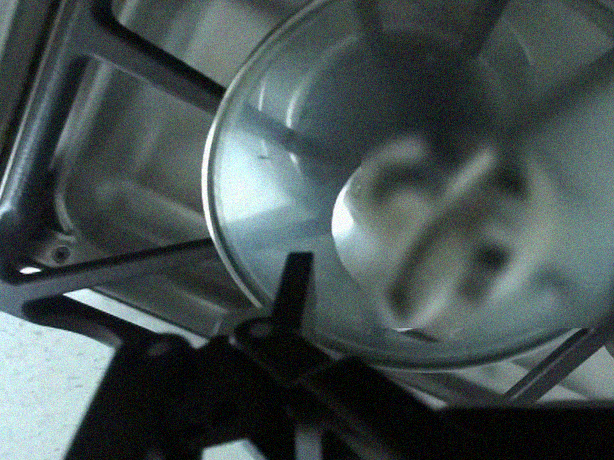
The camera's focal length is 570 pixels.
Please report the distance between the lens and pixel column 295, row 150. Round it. That's 21 cm.
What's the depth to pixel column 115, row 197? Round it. Approximately 30 cm.
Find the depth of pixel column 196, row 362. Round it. Pixel column 196, row 362 sits about 11 cm away.
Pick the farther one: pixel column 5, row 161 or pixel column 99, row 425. Pixel column 5, row 161, it's more distant.
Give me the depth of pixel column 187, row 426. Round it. Roughly 11 cm.
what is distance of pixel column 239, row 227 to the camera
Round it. Depth: 22 cm.
